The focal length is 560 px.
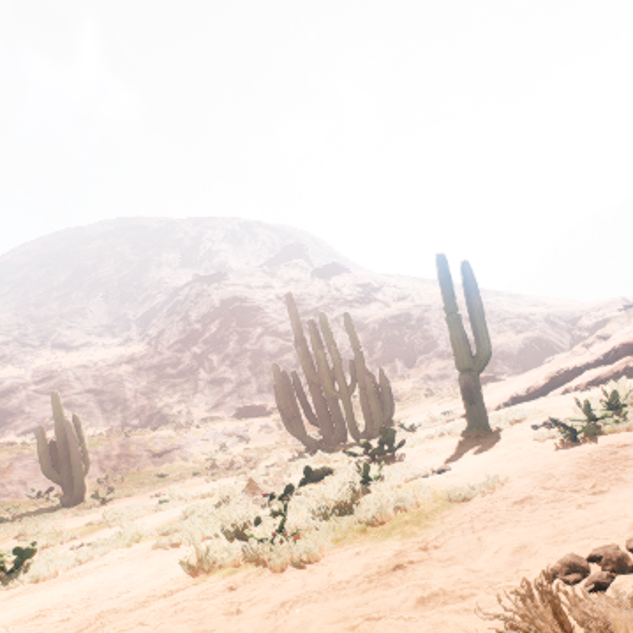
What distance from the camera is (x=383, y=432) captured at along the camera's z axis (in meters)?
10.1

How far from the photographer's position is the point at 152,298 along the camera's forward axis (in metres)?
77.4

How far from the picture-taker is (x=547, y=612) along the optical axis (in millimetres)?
1518

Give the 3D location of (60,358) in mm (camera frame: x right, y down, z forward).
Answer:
(-27362, 5060, 62313)

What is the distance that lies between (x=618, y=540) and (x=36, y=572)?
7.22 meters

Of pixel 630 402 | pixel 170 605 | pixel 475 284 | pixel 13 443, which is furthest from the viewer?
pixel 13 443

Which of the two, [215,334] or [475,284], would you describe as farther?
[215,334]

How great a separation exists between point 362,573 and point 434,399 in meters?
26.7

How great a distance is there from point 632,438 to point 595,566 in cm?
407

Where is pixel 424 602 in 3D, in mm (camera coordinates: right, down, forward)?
(574, 1526, 2772)

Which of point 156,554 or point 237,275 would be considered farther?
point 237,275

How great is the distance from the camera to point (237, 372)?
51.7m

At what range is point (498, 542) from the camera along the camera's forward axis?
11.4 ft

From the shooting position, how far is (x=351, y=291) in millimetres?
63297

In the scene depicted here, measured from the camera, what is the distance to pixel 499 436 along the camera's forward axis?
964 centimetres

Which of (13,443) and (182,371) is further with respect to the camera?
(182,371)

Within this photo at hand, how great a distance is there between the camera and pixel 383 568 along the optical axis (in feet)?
11.7

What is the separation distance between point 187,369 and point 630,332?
4503 cm

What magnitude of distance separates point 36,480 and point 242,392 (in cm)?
2443

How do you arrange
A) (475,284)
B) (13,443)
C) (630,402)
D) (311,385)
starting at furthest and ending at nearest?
(13,443), (311,385), (475,284), (630,402)

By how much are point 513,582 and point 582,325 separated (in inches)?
1822

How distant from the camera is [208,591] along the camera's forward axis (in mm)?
4148

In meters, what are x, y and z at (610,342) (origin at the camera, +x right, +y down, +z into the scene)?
(8.26, 0.81, 15.47)
